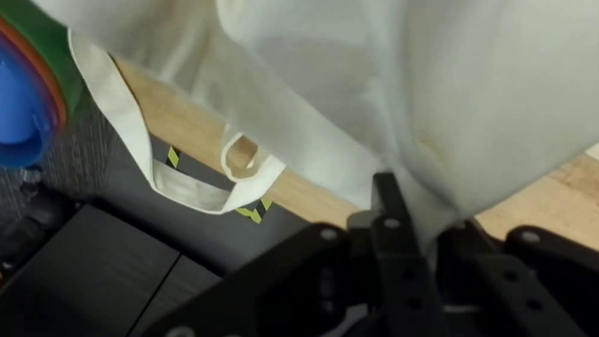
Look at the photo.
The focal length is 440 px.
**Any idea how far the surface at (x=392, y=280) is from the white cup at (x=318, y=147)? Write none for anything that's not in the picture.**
none

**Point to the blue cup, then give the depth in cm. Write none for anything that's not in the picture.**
(x=1, y=100), 29.7cm

